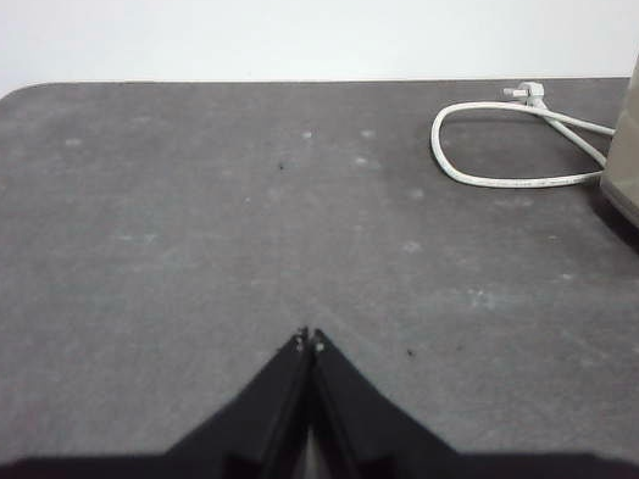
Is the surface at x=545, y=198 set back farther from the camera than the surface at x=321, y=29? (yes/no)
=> no
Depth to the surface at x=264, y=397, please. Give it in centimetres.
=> Close to 10 cm.
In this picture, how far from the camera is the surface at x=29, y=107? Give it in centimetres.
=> About 64 cm from the camera.
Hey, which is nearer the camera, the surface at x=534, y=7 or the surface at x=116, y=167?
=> Pretty sure it's the surface at x=116, y=167.
